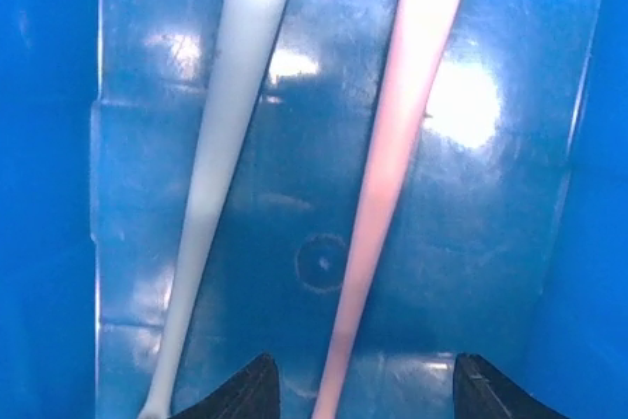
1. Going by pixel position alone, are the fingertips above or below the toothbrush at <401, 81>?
Below.
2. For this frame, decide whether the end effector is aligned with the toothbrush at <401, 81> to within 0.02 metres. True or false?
False.
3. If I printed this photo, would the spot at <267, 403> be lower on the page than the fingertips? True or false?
True.
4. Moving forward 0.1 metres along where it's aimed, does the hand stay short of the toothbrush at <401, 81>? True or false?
False.
